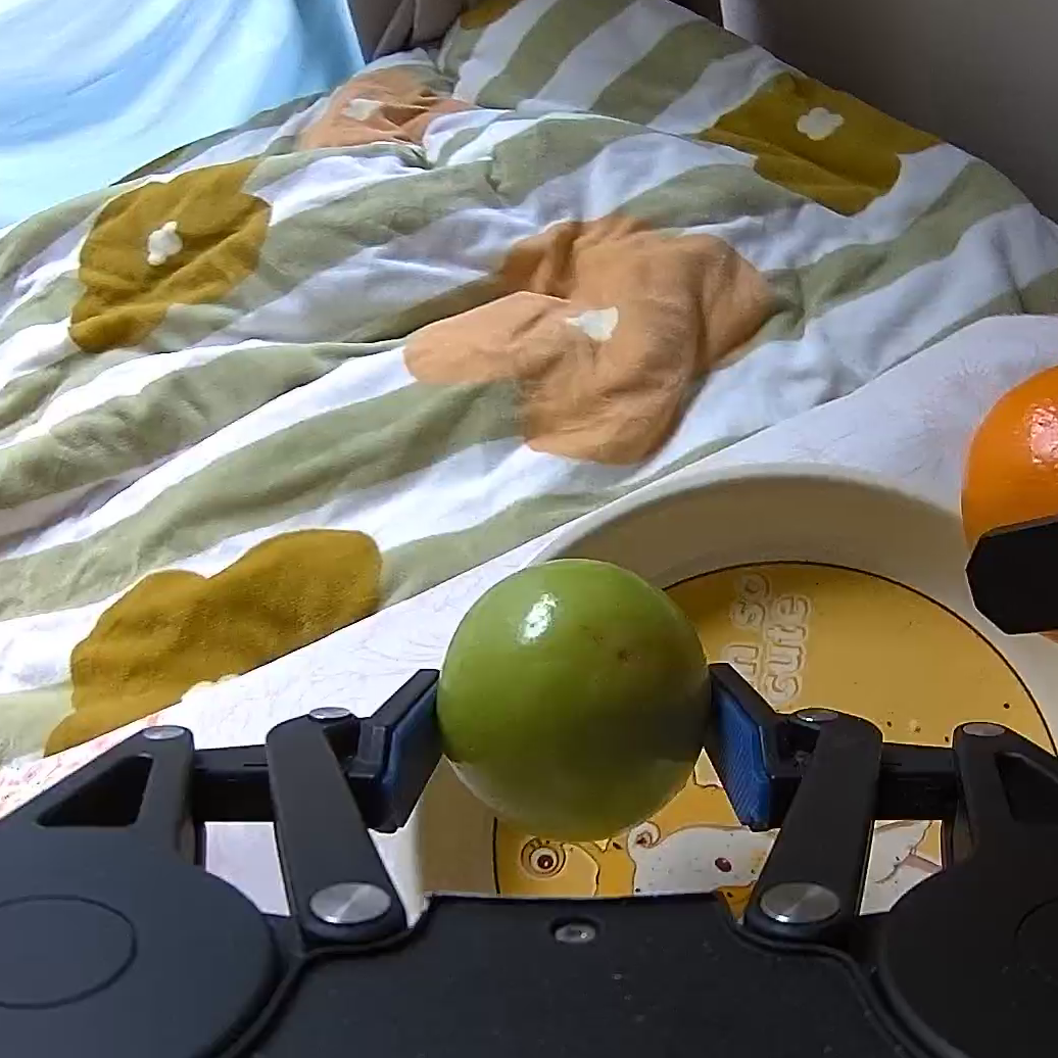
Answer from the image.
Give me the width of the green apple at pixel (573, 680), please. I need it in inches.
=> 1.8
